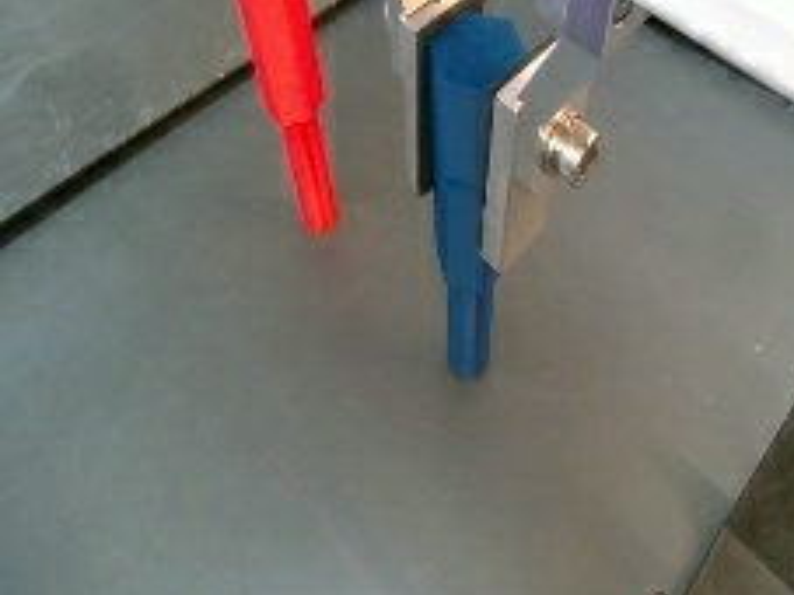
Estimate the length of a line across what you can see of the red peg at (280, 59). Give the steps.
Physical size: about 2.0 cm
Edge pixels: (258, 65), (316, 51)
Size in pixels = sqrt((316 - 258)^2 + (65 - 51)^2) = 60 px
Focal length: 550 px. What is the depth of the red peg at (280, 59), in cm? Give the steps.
Distance from the camera = focal length * physical size / size in pixels = 550 * 2.0 / 60 = 18.3 cm
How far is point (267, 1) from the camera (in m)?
0.174
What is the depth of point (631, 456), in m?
0.183
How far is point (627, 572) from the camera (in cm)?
16.5
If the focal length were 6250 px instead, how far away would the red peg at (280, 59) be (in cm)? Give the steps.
Distance from the camera = focal length * physical size / size in pixels = 6250 * 2.0 / 60 = 208.3 cm
